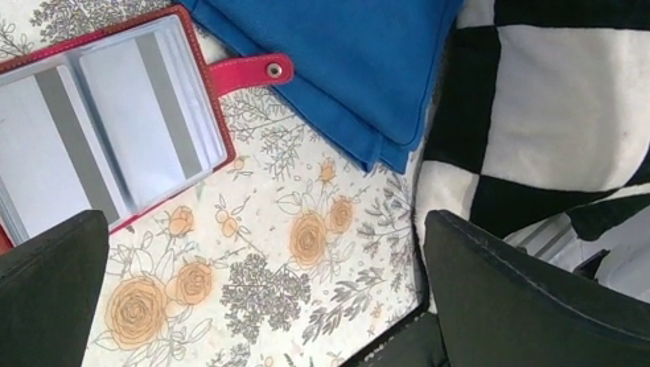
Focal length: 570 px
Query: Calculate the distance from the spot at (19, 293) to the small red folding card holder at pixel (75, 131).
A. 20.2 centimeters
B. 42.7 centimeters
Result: A. 20.2 centimeters
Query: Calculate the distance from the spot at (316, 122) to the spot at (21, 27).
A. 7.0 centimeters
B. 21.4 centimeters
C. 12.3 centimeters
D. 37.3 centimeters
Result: B. 21.4 centimeters
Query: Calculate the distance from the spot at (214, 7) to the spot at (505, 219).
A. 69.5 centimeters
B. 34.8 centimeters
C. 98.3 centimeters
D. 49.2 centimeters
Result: B. 34.8 centimeters
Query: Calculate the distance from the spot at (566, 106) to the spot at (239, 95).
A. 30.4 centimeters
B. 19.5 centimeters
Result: A. 30.4 centimeters
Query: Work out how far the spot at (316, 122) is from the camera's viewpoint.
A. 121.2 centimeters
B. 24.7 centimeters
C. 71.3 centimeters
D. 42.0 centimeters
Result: D. 42.0 centimeters
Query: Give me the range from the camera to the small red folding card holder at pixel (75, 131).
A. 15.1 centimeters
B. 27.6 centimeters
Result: B. 27.6 centimeters
